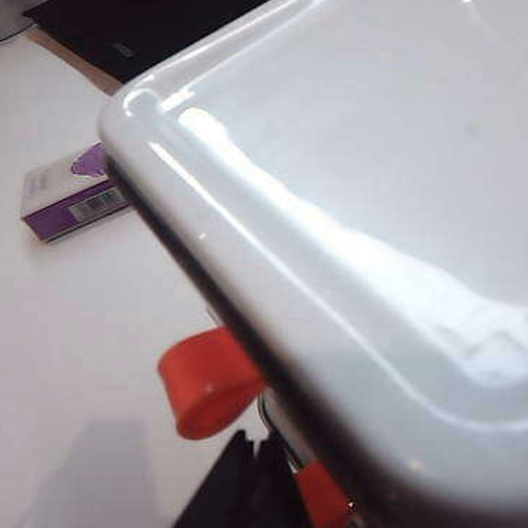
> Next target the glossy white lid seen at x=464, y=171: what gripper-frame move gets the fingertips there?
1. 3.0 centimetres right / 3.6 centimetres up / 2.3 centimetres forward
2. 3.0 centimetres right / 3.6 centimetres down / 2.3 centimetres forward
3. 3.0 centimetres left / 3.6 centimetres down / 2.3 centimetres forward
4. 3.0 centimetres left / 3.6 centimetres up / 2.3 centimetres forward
1
